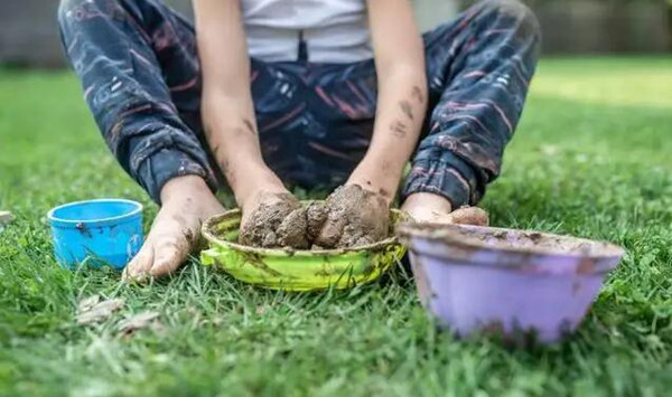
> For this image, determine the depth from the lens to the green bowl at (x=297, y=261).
About 119 centimetres.
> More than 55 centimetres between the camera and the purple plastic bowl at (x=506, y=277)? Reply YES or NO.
YES.
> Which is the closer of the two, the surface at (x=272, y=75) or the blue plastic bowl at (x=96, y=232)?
The blue plastic bowl at (x=96, y=232).
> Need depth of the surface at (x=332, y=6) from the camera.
About 155 centimetres.
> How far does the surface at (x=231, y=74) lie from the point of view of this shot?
About 147 centimetres.
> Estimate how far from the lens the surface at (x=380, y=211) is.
About 127 centimetres.
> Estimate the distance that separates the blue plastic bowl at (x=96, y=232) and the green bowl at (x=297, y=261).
About 24 centimetres.
